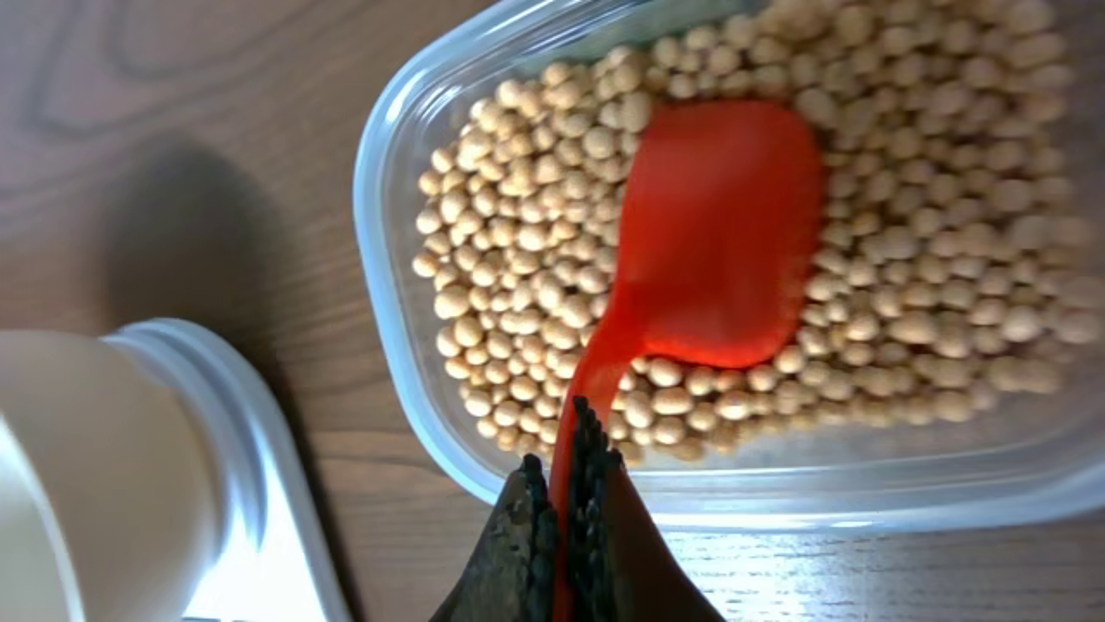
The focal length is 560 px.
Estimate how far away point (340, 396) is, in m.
0.26
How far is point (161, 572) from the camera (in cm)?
21.2
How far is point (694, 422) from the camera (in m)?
0.13
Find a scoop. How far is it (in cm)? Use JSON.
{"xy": [722, 192], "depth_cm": 11.5}
